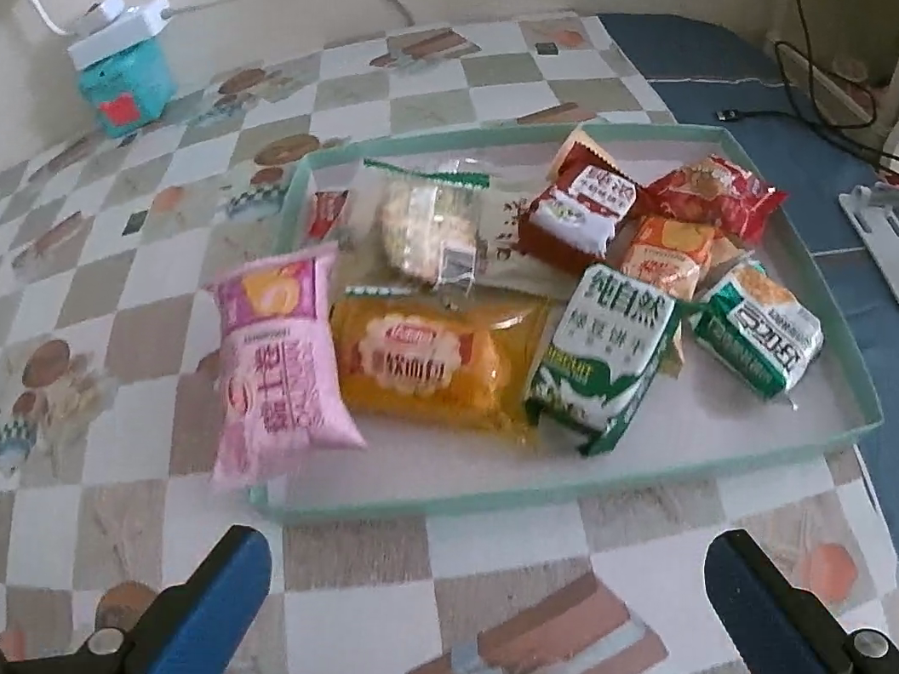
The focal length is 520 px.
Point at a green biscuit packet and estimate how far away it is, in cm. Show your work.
Location: (594, 374)
Opposite edges: (568, 427), (639, 281)
Apparent size = √((639 − 568)² + (427 − 281)²) = 162 px
Actual size ≈ 6.5 cm
Depth = focal length × actual size / apparent size = 520 × 6.5 / 162 = 20.9 cm
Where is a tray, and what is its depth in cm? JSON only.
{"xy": [698, 424], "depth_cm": 23.3}
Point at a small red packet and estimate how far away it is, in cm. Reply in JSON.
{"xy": [718, 193], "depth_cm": 25.6}
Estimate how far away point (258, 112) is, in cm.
39.4
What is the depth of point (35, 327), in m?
0.287
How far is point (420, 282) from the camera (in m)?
0.227
